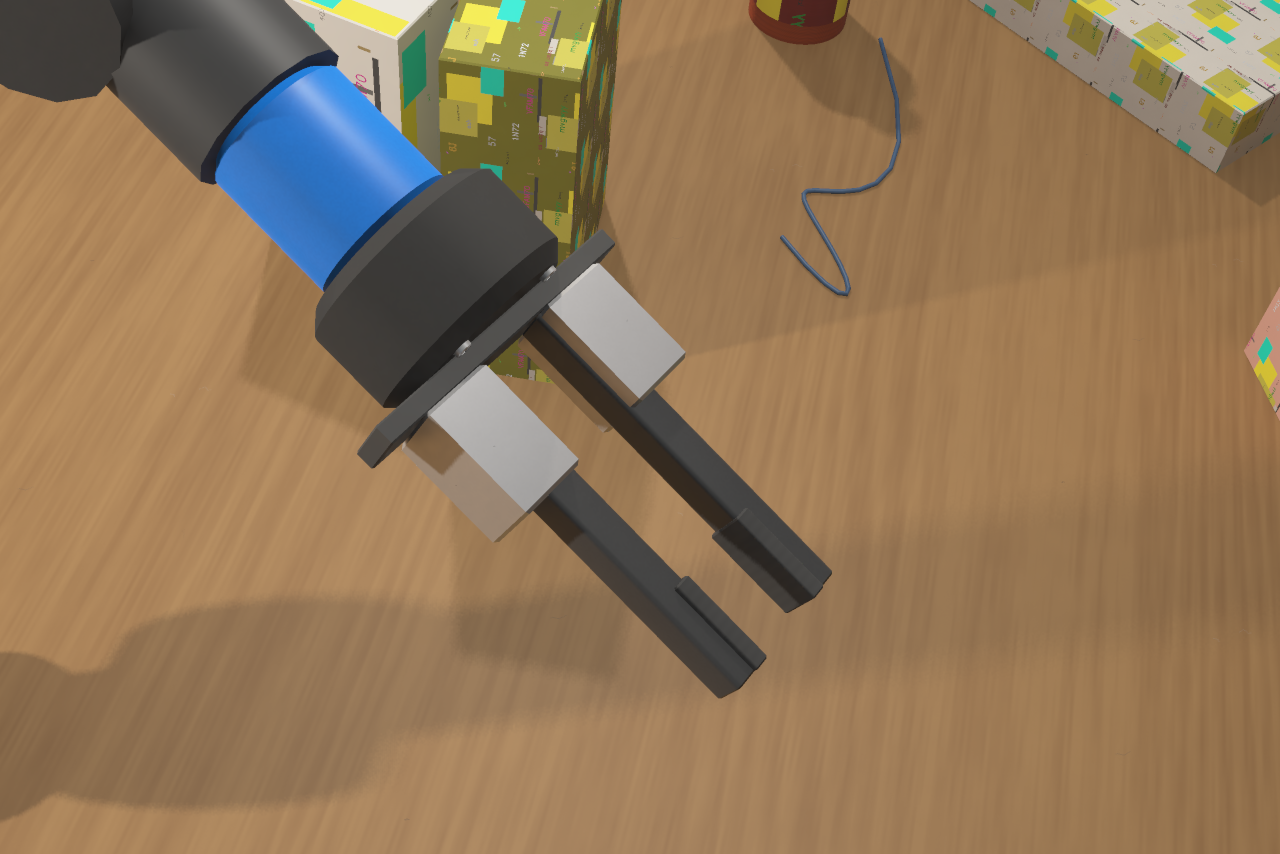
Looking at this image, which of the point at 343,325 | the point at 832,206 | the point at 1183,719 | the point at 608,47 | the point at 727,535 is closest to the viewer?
the point at 343,325

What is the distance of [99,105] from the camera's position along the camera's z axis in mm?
986

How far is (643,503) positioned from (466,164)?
0.198 meters

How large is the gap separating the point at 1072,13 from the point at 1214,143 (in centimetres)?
13.0

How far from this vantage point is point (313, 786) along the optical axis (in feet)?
2.337

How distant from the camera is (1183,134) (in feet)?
3.402

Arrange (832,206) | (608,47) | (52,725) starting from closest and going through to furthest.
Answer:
(52,725) < (608,47) < (832,206)

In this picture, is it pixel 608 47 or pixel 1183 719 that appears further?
pixel 608 47

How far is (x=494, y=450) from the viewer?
0.387m

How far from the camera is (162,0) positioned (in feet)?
1.265

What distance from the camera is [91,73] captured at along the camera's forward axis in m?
0.398

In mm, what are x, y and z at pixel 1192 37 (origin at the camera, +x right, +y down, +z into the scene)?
(361, -255, 1040)

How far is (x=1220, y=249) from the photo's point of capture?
986 mm

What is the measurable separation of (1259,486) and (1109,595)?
12.4 centimetres

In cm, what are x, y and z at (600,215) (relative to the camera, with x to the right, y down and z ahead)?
(-2.4, -12.7, 95.7)

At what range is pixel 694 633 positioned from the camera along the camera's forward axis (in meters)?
0.398

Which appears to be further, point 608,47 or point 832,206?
point 832,206

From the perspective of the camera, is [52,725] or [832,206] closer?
[52,725]

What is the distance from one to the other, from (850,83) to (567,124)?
383 millimetres

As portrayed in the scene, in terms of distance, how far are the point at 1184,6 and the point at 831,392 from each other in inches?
15.99

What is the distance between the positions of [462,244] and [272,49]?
0.068m

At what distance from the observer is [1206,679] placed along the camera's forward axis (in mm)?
786

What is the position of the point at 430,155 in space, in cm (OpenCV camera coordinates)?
(-11.6, -15.0, 87.8)
